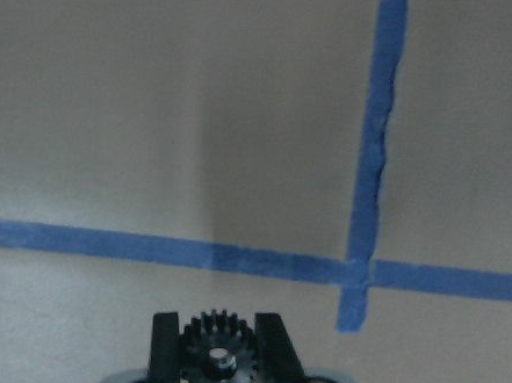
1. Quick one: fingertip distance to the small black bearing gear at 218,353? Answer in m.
Estimated at 0.017 m.
